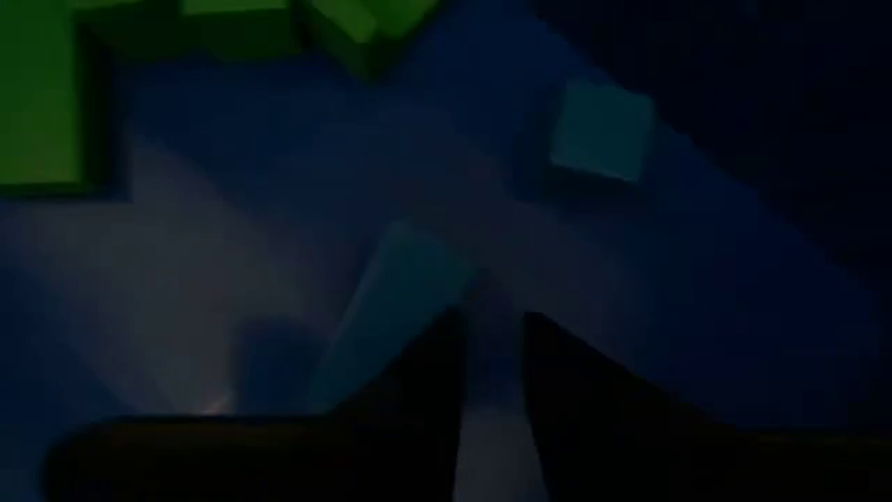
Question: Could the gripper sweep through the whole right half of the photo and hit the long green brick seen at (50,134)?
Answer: No.

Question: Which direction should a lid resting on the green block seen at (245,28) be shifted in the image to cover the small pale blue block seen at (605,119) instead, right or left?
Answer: Right.

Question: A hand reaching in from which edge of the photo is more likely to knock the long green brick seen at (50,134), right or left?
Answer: Left.

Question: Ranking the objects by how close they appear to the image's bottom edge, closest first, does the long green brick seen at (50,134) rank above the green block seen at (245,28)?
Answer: Yes.

